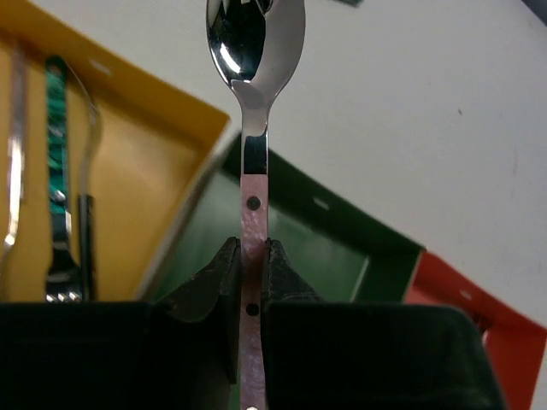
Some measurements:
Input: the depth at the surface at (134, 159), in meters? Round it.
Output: 0.26 meters
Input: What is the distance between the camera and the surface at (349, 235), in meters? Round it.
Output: 0.31 meters
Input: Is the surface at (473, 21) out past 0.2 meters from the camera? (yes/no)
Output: Yes
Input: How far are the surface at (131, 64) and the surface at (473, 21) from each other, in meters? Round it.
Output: 0.43 meters
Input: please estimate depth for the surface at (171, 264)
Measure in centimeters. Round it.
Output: 27 centimeters
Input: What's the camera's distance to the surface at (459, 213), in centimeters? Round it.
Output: 39 centimeters
